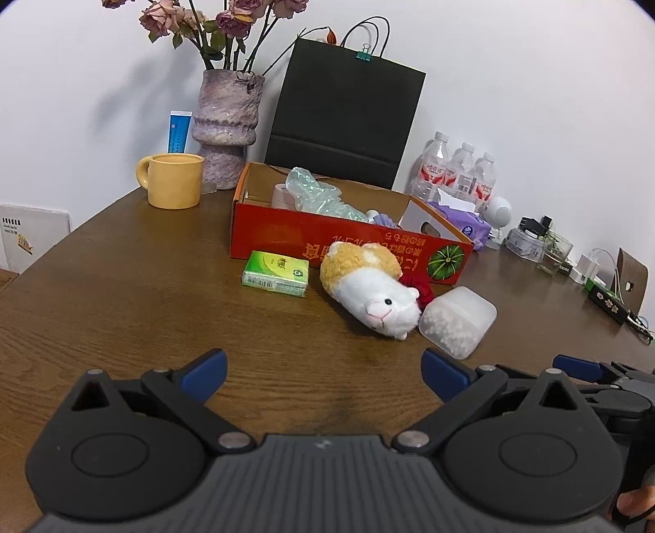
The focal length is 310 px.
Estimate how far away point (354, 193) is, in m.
0.571
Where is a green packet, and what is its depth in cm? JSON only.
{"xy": [275, 274], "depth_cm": 31.0}
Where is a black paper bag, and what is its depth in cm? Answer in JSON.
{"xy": [344, 111], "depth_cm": 50.9}
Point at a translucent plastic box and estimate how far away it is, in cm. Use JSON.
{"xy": [459, 322], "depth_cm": 28.0}
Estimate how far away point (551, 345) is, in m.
0.357
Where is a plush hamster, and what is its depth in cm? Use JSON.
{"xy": [369, 293], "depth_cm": 27.6}
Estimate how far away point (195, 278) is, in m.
0.301
